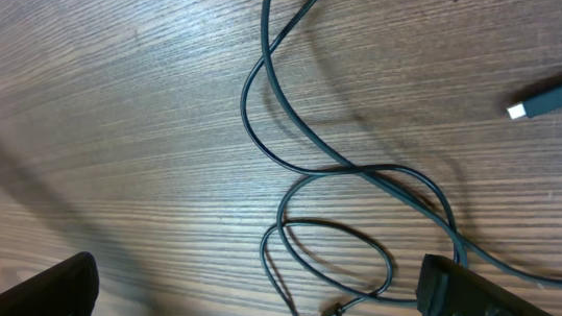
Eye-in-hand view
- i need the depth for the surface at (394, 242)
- ~23 centimeters
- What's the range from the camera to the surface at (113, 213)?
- ~33 centimeters
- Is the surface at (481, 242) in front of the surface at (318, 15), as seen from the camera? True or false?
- false
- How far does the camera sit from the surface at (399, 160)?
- ~20 centimeters
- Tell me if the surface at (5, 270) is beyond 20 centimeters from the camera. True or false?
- true
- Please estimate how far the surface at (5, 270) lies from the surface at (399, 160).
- ~59 centimeters
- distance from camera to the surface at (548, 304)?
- ~21 centimeters
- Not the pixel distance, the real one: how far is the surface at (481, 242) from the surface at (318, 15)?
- ~16 centimeters
